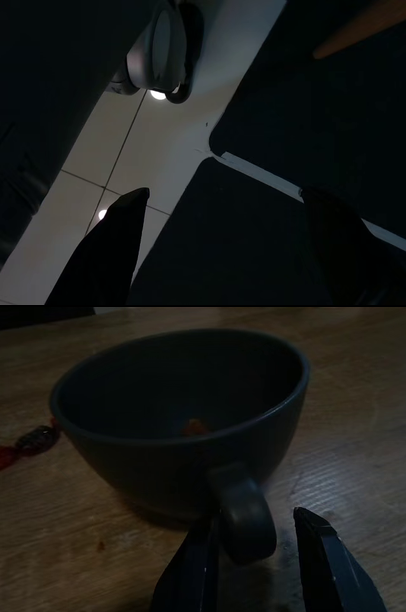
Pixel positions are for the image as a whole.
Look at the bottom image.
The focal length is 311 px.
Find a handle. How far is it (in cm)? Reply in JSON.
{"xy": [242, 516], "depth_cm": 9.1}
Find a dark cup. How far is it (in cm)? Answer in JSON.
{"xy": [177, 414], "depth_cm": 17.7}
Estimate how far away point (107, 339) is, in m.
0.372
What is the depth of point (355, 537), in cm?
14.0
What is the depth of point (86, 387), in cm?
13.8
